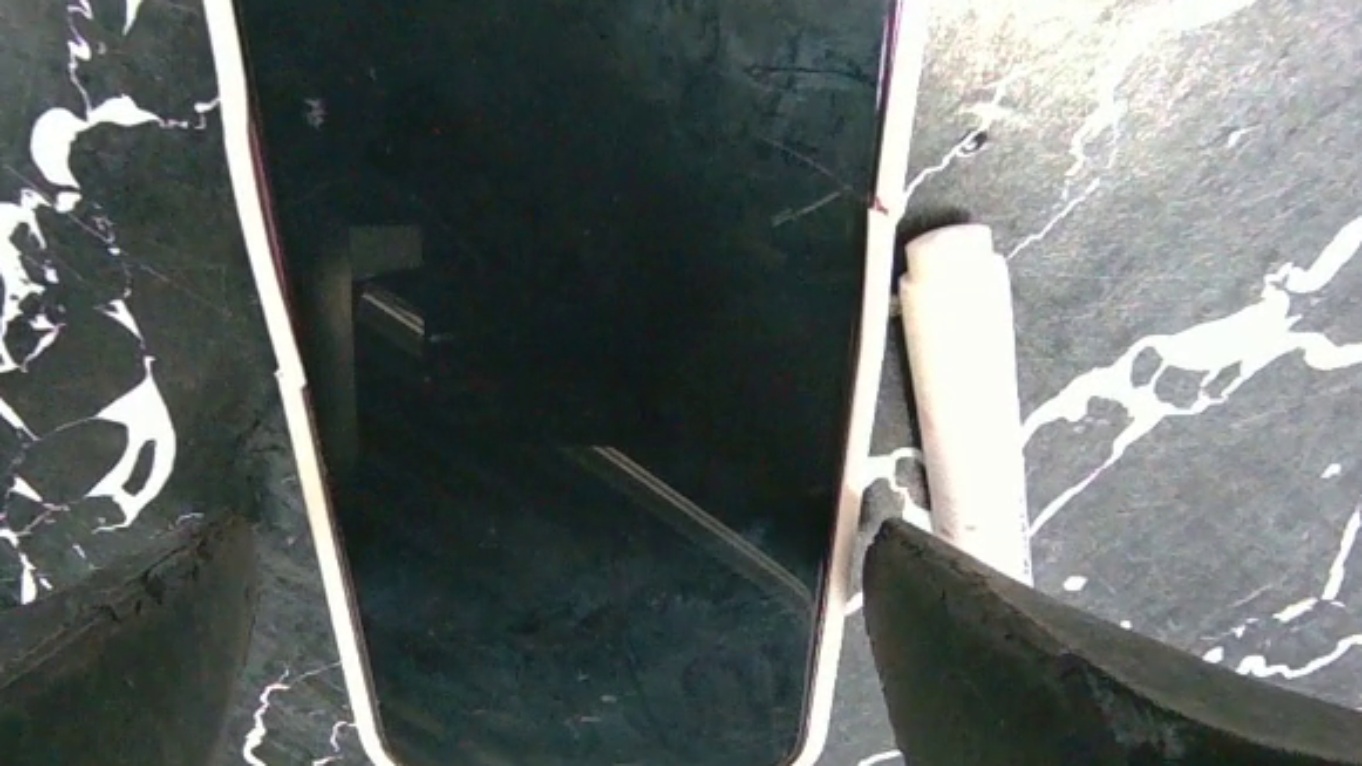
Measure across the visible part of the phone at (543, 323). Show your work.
Real size ~ 7.8 cm
Opposite edges: (268, 323), (884, 323)
Size in the image = 884 - 268 = 616 px
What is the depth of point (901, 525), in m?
0.138
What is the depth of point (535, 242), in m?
0.124
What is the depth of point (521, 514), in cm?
14.4
